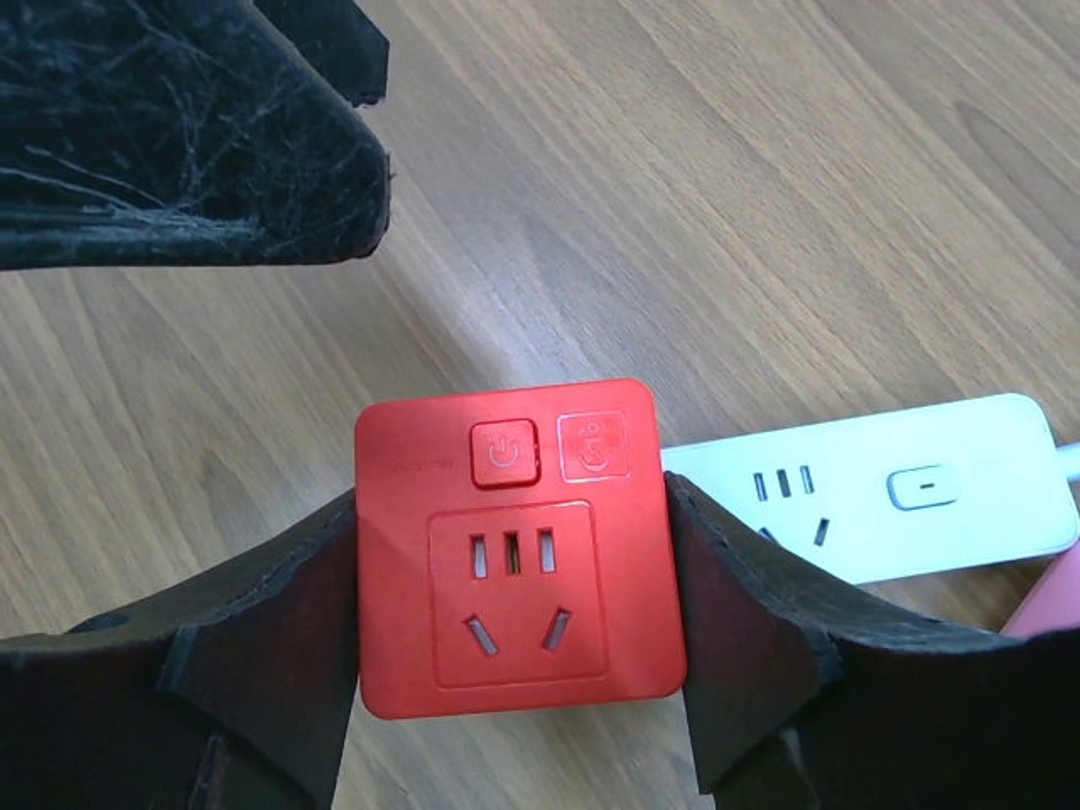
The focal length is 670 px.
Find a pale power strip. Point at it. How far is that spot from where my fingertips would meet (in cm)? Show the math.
Where the fingertips would meet: at (519, 496), depth ≈ 14.9 cm
Pale power strip: at (939, 488), depth ≈ 16.4 cm
Ahead = object depth − fingertip depth = 16.4 − 14.9 = 1.5 cm
Right of the fingertips ≈ 10.4 cm
Down from the fingertips ≈ 0.0 cm
Straight-line distance = √(ahead² + right² + down²) = √(1.5² + 10.4² + 0.0²) = 10.5 cm
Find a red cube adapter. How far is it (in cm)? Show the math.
Location: (518, 589)
Edge pixels: (497, 392), (526, 708)
Apparent size = √((526 − 497)² + (708 − 392)²) = 317 px
Real size ≈ 5.5 cm
Distance = focal length × real size / apparent size = 670 × 5.5 / 317 = 11.6 cm
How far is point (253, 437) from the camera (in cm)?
21.1
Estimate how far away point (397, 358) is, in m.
0.21
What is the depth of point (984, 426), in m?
0.17
